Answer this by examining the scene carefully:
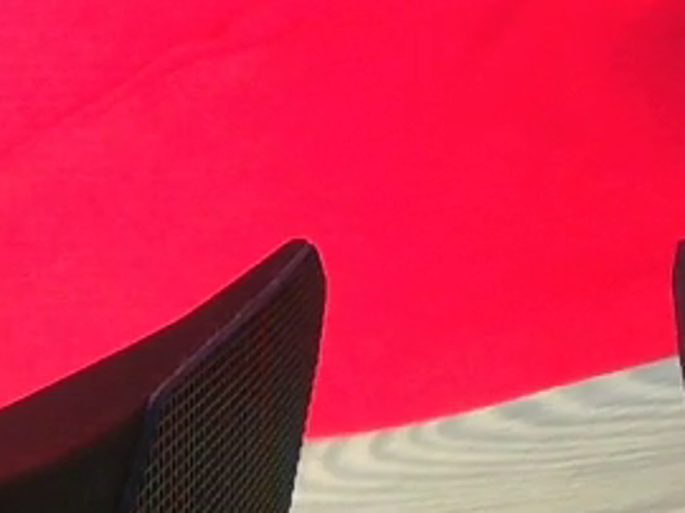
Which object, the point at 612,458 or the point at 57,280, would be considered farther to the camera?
the point at 57,280

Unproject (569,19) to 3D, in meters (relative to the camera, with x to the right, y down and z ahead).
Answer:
(0.048, -0.050, 0.203)

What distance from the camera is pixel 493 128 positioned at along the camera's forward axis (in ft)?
0.743

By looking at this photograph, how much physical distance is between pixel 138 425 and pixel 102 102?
203 millimetres

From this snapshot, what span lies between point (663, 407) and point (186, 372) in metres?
0.175

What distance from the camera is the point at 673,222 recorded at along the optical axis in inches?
8.52

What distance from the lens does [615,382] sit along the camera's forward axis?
0.249m

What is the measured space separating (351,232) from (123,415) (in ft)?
0.568

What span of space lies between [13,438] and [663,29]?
0.153 meters

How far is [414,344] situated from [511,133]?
71mm

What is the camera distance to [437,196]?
0.244m

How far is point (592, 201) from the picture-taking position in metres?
0.224

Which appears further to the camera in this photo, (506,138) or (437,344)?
(437,344)

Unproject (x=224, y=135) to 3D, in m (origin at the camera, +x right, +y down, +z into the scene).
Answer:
(-0.030, -0.032, 0.266)

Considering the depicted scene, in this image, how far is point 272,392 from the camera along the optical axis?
126 mm

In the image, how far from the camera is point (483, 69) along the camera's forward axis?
220 millimetres

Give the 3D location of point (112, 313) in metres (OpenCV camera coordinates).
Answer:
(-0.067, 0.016, 0.321)

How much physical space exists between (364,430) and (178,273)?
2.72 inches

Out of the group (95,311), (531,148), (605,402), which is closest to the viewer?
(531,148)

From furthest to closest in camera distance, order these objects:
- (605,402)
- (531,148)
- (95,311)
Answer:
(95,311), (605,402), (531,148)

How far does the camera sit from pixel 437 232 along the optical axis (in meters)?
0.249

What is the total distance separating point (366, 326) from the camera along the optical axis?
0.275m

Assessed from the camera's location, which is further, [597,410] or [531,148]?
[597,410]
